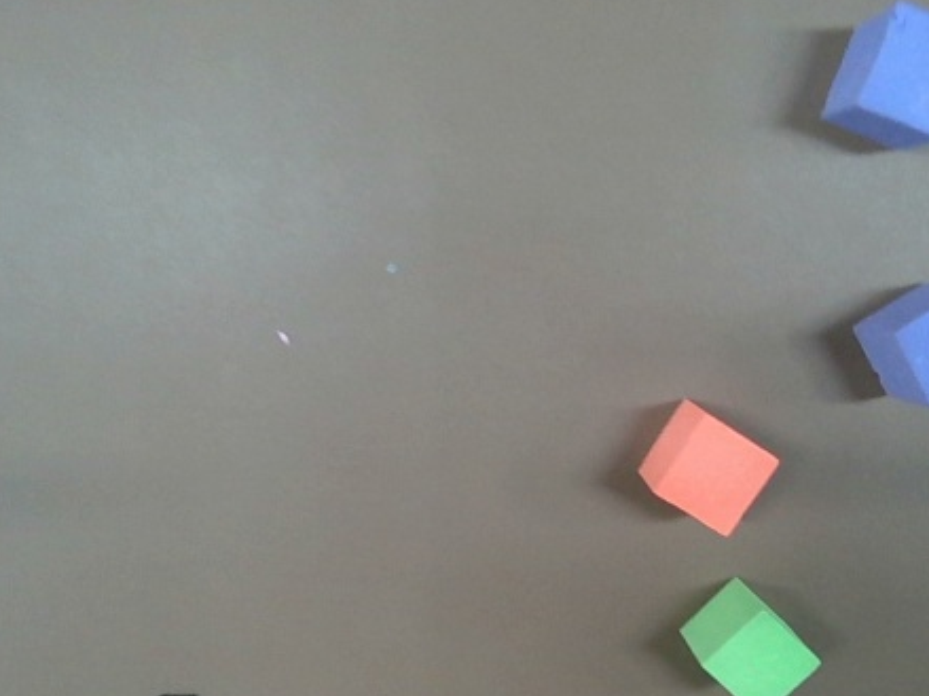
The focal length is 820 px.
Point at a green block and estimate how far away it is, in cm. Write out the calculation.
Position in the image: (739, 642)
Endpoints: (705, 607), (790, 692)
Apparent size = sqrt((790 - 705)^2 + (692 - 607)^2) = 120 px
Physical size: about 8.1 cm
Distance from the camera = focal length * physical size / apparent size = 820 * 8.1 / 120 = 55.4 cm
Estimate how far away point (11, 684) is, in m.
0.625
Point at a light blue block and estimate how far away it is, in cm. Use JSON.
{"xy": [908, 64], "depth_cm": 48.2}
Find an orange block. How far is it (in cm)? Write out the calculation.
Position in the image: (703, 466)
Endpoints: (659, 439), (753, 500)
Apparent size = sqrt((753 - 659)^2 + (500 - 439)^2) = 112 px
Physical size: about 7.5 cm
Distance from the camera = focal length * physical size / apparent size = 820 * 7.5 / 112 = 54.9 cm
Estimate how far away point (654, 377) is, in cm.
58.2
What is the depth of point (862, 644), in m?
0.626
